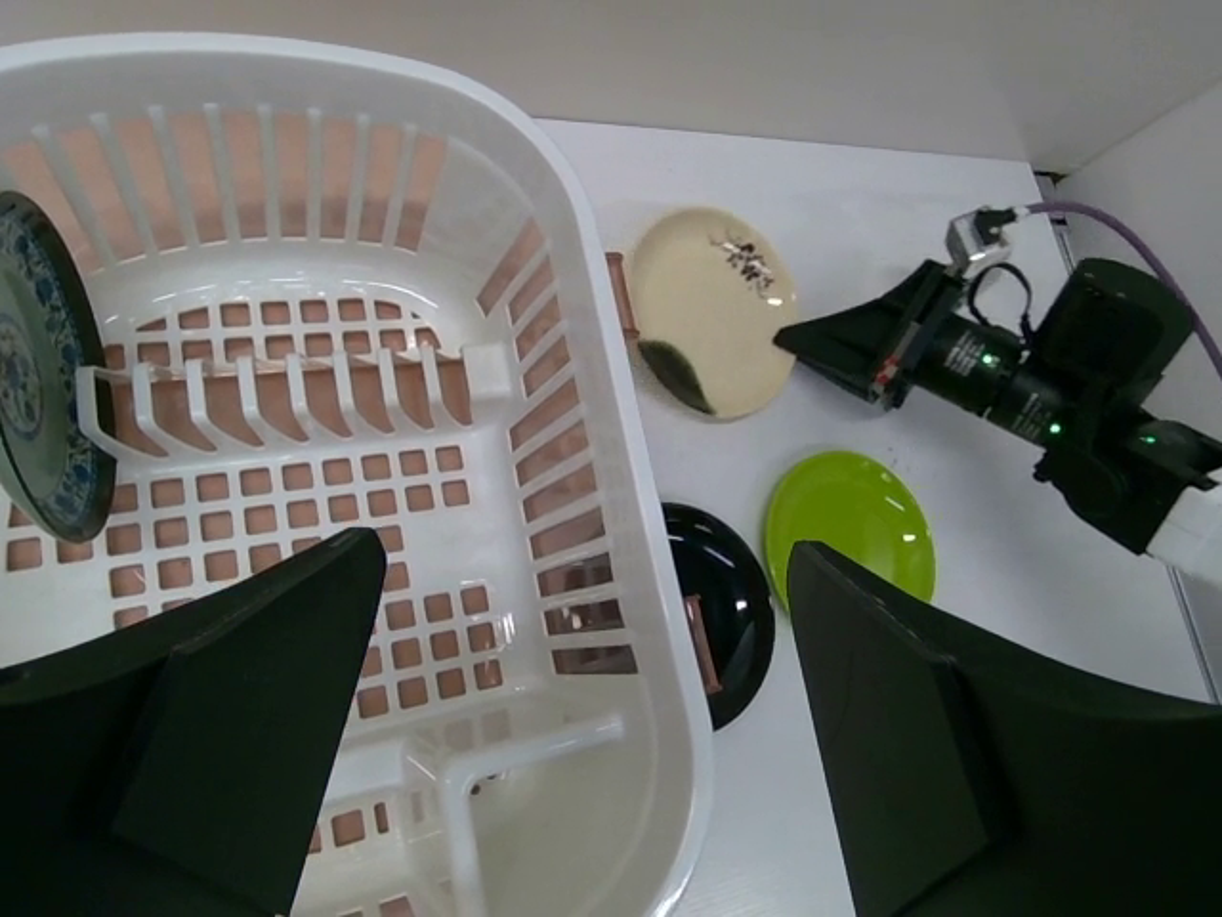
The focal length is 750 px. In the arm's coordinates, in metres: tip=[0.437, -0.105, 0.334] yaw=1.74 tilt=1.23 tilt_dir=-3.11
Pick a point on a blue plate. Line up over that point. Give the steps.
Blue plate: at (35, 373)
Where the gripper would land: (397, 652)
Offset right in the image ≈ -0.172 m
Offset up in the image ≈ 0.103 m
Image right, in the arm's axes = (cos(yaw), sin(yaw)) = (cos(1.74), sin(1.74)) = (-0.168, 0.986)
Image up, in the arm's axes = (-sin(yaw), cos(yaw)) = (-0.986, -0.168)
Move = offset right * image right + offset up * image up = -0.172 * (-0.168, 0.986) + 0.103 * (-0.986, -0.168) = (-0.073, -0.187) m
Target = tip + move = (0.437, -0.105) + (-0.073, -0.187) = (0.364, -0.292) m
Length of the move = sqrt((-0.073)^2 + (-0.187)^2) = 0.201 m
Lined up already (within 0.02 m)? 0.201 >= 0.02, so no
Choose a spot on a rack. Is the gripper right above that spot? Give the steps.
Rack: at (575, 383)
Where the gripper would land: (397, 652)
Offset right in the image ≈ 0.058 m
Offset up in the image ≈ 0.122 m
Image right, in the arm's axes = (cos(yaw), sin(yaw)) = (cos(1.74), sin(1.74)) = (-0.168, 0.986)
Image up, in the arm's axes = (-sin(yaw), cos(yaw)) = (-0.986, -0.168)
Move = offset right * image right + offset up * image up = 0.058 * (-0.168, 0.986) + 0.122 * (-0.986, -0.168) = (-0.130, 0.037) m
Target = tip + move = (0.437, -0.105) + (-0.130, 0.037) = (0.307, -0.068) m
Length of the move = sqrt((-0.130)^2 + 0.037^2) = 0.135 m
Lined up (within 0.02 m)? 0.135 >= 0.02, so no
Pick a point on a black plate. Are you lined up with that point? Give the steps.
Black plate: at (736, 575)
Where the gripper would land: (397, 652)
Offset right in the image ≈ 0.216 m
Offset up in the image ≈ 0.058 m
Image right, in the arm's axes = (cos(yaw), sin(yaw)) = (cos(1.74), sin(1.74)) = (-0.168, 0.986)
Image up, in the arm's axes = (-sin(yaw), cos(yaw)) = (-0.986, -0.168)
Move = offset right * image right + offset up * image up = 0.216 * (-0.168, 0.986) + 0.058 * (-0.986, -0.168) = (-0.093, 0.203) m
Target = tip + move = (0.437, -0.105) + (-0.093, 0.203) = (0.344, 0.098) m
Length of the move = sqrt((-0.093)^2 + 0.203^2) = 0.223 m
Lined up (within 0.02 m)? 0.223 >= 0.02, so no
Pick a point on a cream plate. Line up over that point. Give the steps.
Cream plate: at (711, 308)
Where the gripper would land: (397, 652)
Offset right in the image ≈ 0.197 m
Offset up in the image ≈ 0.252 m
Image right, in the arm's axes = (cos(yaw), sin(yaw)) = (cos(1.74), sin(1.74)) = (-0.168, 0.986)
Image up, in the arm's axes = (-sin(yaw), cos(yaw)) = (-0.986, -0.168)
Move = offset right * image right + offset up * image up = 0.197 * (-0.168, 0.986) + 0.252 * (-0.986, -0.168) = (-0.282, 0.152) m
Target = tip + move = (0.437, -0.105) + (-0.282, 0.152) = (0.155, 0.047) m
Length of the move = sqrt((-0.282)^2 + 0.152^2) = 0.320 m
Lined up already (within 0.02 m)? 0.320 >= 0.02, so no
